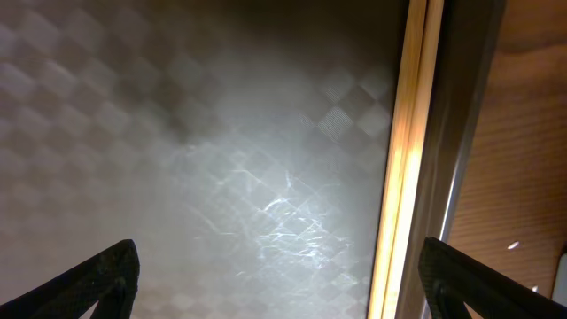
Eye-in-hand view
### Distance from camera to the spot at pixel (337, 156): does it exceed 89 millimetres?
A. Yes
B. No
A.

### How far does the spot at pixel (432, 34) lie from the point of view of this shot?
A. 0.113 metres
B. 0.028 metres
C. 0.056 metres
A.

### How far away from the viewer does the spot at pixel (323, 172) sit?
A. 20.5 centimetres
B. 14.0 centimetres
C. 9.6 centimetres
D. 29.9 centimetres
B.

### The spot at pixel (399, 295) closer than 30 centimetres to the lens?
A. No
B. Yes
B.

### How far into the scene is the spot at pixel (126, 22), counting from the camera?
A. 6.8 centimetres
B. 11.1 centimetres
B.

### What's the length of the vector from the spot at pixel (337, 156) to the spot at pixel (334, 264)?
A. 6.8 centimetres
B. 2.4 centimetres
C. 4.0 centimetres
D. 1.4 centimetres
A.

